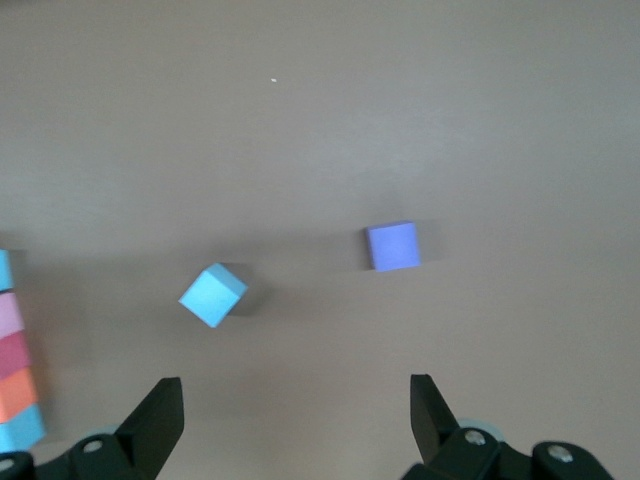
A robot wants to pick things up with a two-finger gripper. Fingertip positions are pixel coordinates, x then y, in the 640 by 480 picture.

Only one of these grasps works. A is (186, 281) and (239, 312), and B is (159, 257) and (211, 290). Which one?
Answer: A

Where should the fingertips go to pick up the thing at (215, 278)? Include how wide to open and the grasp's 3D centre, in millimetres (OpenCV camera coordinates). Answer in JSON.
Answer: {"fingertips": [[194, 274], [238, 310]], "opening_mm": 83, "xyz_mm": [-156, 75, 567]}

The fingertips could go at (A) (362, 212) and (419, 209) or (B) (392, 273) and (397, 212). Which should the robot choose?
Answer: B

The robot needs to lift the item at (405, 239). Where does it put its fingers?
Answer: [[363, 248], [419, 239]]

